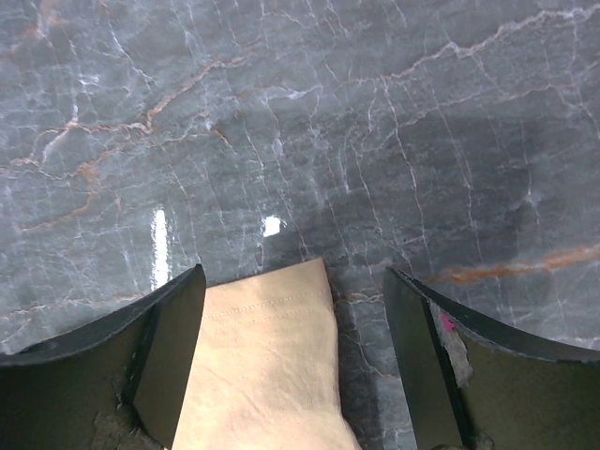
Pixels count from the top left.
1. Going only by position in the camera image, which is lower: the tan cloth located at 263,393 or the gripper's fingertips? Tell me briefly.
The tan cloth located at 263,393 is lower in the camera image.
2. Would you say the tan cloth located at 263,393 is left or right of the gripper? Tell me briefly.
Left for the tan cloth located at 263,393.
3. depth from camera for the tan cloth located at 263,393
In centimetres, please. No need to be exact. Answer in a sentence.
The camera is 18 centimeters from the tan cloth located at 263,393.
